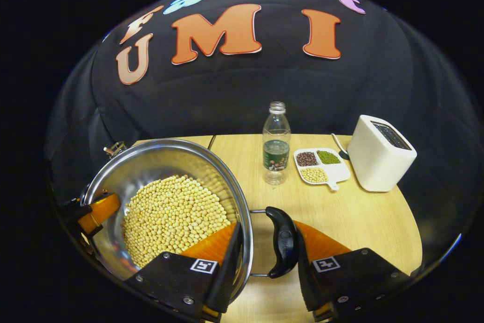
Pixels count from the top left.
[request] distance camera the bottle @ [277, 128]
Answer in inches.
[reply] 10.3 inches
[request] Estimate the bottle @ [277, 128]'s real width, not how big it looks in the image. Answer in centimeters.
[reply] 4.9 centimeters
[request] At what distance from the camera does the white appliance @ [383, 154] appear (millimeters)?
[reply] 239 millimeters
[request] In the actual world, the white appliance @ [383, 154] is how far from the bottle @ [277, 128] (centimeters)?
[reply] 23.3 centimeters
